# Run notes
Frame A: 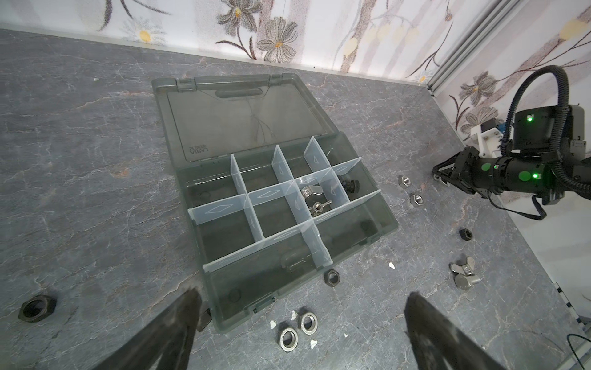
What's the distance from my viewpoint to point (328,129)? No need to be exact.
43 cm.

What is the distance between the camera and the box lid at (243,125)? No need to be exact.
40 cm.

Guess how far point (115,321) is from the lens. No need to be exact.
23 cm.

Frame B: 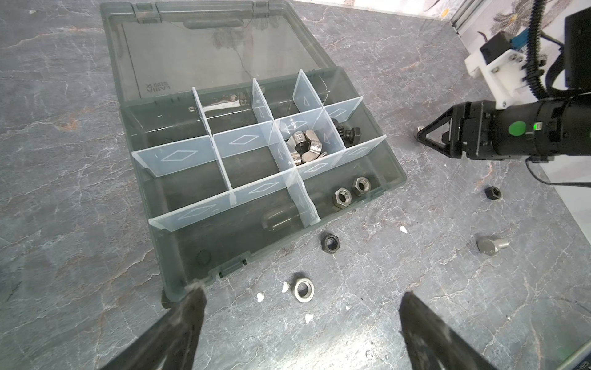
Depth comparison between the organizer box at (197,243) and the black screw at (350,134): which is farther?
The black screw.

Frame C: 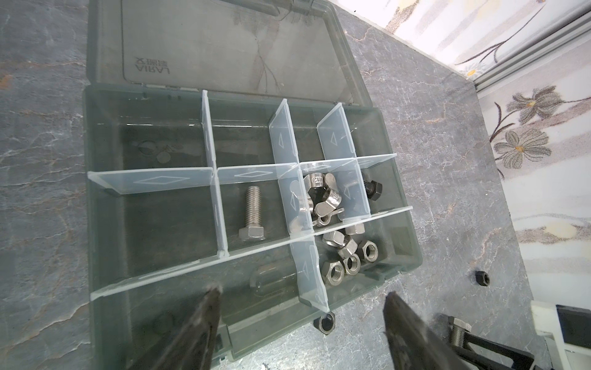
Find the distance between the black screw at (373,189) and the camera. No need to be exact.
28 cm.

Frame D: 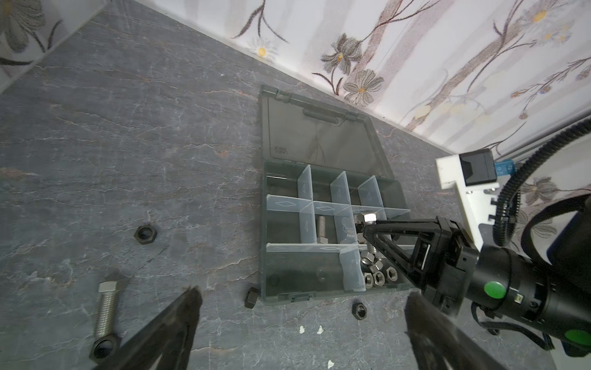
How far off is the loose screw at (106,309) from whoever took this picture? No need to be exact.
22 cm.

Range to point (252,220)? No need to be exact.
33 cm.

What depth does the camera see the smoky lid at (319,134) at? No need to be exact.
47 cm.

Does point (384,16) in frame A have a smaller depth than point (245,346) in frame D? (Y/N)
N.

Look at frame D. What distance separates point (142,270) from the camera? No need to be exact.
25 cm.

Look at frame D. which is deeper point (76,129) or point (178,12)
Point (178,12).

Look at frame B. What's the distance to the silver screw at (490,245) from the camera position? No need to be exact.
32 cm.

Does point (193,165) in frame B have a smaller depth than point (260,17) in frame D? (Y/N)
Y.

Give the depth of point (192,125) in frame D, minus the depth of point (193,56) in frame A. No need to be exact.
-8 cm.

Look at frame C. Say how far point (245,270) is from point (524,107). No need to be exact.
79 cm.

